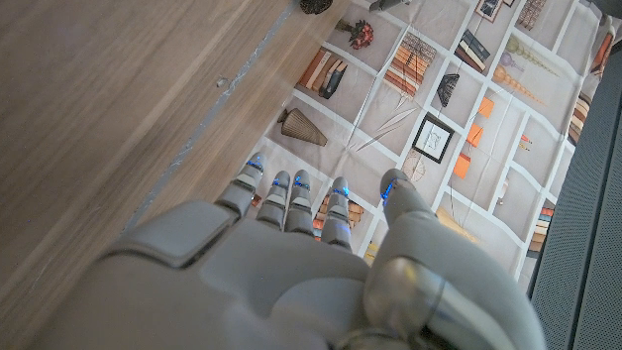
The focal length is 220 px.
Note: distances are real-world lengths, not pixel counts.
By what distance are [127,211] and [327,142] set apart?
43.8cm

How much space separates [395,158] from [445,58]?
1.129 ft

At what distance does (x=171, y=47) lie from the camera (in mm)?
178

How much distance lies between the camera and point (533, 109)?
69.1 cm

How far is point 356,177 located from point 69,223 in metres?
0.511

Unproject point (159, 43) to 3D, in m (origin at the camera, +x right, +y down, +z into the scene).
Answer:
(-0.111, -0.089, 0.166)

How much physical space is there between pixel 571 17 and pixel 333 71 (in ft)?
2.914

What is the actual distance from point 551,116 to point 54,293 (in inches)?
45.38

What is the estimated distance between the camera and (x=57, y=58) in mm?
118

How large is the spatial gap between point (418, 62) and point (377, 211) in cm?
43.2

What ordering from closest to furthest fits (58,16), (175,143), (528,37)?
(58,16) < (175,143) < (528,37)

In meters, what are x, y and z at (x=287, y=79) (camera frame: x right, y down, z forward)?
(-0.053, -0.201, 0.513)

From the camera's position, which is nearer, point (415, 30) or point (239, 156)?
point (239, 156)

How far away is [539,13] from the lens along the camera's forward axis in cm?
74.8

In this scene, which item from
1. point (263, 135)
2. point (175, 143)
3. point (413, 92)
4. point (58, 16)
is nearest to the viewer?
point (58, 16)

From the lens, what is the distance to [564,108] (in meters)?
0.709

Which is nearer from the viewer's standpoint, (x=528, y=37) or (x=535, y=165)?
(x=535, y=165)

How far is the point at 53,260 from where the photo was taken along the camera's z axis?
7.09 inches

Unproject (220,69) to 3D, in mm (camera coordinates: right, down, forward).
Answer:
(-101, -109, 252)

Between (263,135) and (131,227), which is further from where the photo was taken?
(263,135)

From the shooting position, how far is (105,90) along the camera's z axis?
0.148 metres

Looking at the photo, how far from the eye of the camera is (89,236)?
20.3cm

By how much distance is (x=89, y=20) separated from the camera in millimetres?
122
